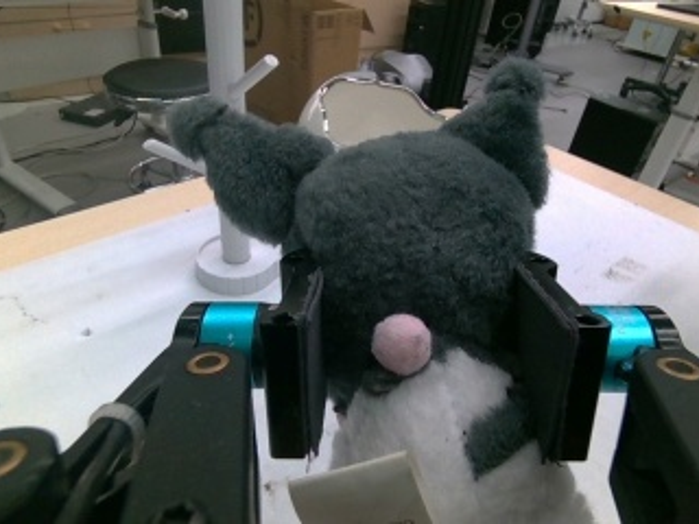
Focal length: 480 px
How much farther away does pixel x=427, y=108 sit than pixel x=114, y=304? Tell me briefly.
Estimated 9.6 cm.

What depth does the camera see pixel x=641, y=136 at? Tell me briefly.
182.5 cm, roughly.

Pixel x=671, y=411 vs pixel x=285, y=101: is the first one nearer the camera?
Yes

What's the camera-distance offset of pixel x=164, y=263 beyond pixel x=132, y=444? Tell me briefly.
Just about 29.3 cm.

